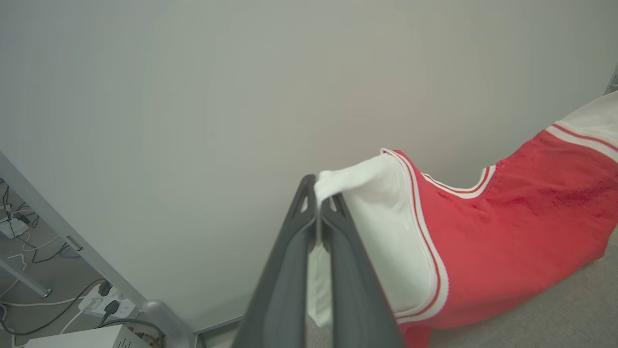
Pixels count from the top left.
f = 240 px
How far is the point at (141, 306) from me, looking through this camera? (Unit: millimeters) 469
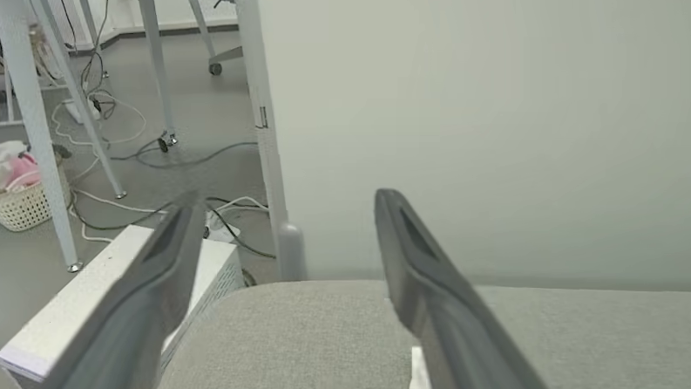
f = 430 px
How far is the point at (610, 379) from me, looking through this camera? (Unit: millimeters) 347
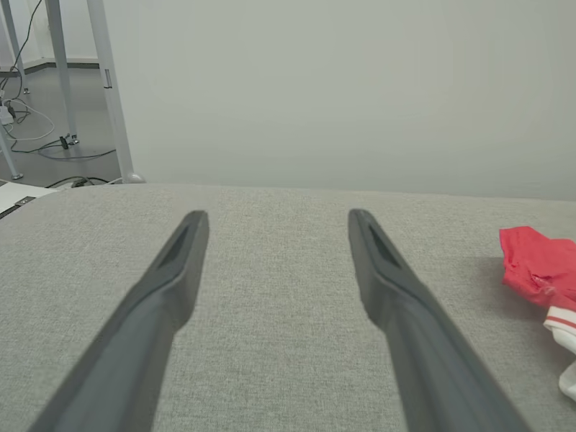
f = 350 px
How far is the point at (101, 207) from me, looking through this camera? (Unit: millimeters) 403
